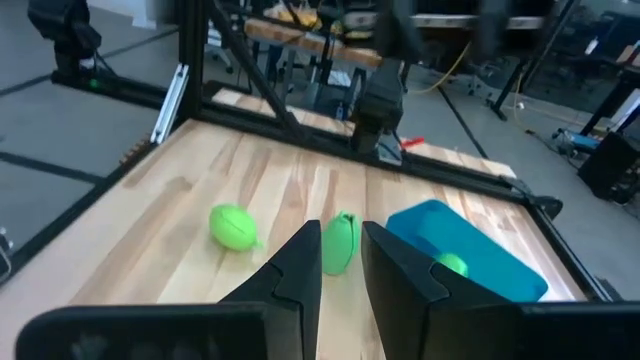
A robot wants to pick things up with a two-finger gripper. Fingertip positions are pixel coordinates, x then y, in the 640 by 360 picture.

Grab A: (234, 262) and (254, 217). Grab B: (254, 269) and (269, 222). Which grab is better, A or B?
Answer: A

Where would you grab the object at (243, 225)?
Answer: [[204, 228], [262, 236]]

